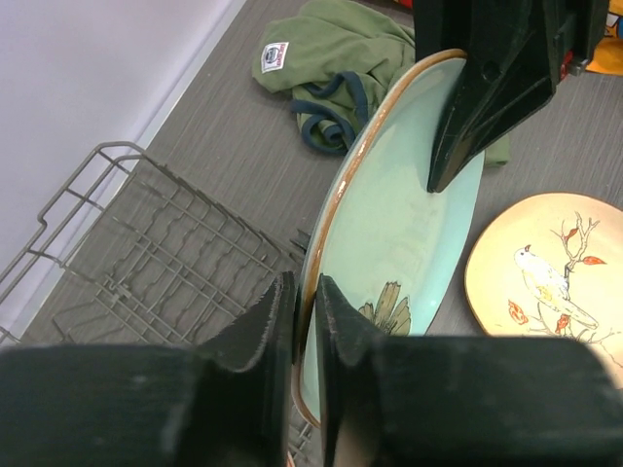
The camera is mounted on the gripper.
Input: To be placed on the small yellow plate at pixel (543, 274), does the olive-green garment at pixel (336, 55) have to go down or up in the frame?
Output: Down
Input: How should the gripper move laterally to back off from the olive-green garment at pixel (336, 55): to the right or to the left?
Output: Left
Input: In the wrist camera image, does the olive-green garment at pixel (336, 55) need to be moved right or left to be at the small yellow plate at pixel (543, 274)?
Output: Right
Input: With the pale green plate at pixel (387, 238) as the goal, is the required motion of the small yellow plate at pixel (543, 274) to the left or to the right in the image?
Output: Left
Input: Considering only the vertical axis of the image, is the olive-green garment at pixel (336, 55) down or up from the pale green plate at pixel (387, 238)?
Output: Up
